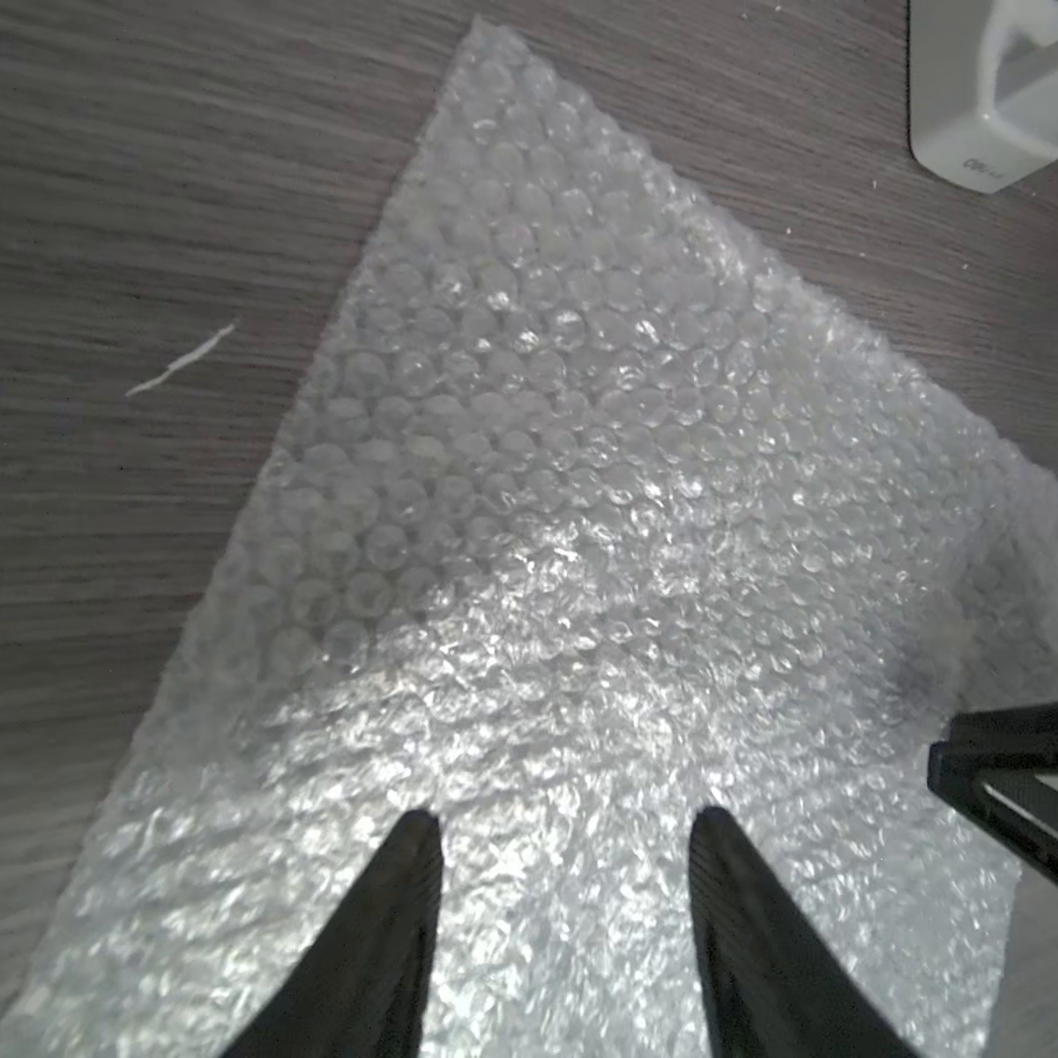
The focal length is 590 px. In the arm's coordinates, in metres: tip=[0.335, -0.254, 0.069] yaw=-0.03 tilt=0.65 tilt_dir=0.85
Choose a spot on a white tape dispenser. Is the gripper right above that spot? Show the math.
White tape dispenser: at (1002, 101)
Spot straight below the gripper: (458, 745)
Error right in the picture ≈ 0.162 m
Error up in the picture ≈ 0.170 m
Picture right, in the arm's axes = (cos(yaw), sin(yaw)) = (cos(-0.03), sin(-0.03)) = (1.000, -0.030)
Picture up, in the arm's axes = (-sin(yaw), cos(yaw)) = (0.030, 1.000)
Move = error right · picture right + error up · picture up = 0.162 · (1.000, -0.030) + 0.170 · (0.030, 1.000) = (0.167, 0.165) m
Target = tip + move = (0.335, -0.254) + (0.167, 0.165) = (0.502, -0.089) m
Length of the move = √(0.167² + 0.165²) = 0.235 m
Lined up (within 0.02 m)? 0.235 ≥ 0.02, so no
